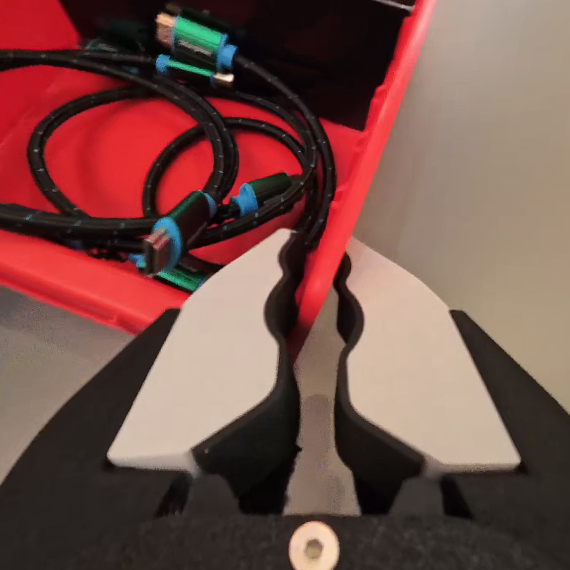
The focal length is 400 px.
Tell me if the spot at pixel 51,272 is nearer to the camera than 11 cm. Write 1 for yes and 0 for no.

0

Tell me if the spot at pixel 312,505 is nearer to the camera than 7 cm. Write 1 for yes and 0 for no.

0

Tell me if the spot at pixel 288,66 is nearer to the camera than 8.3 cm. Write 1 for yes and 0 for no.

0

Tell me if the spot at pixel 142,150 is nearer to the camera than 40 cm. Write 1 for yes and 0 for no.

1

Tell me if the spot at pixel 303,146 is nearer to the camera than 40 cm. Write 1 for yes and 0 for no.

1

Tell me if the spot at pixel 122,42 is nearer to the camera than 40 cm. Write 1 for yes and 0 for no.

1

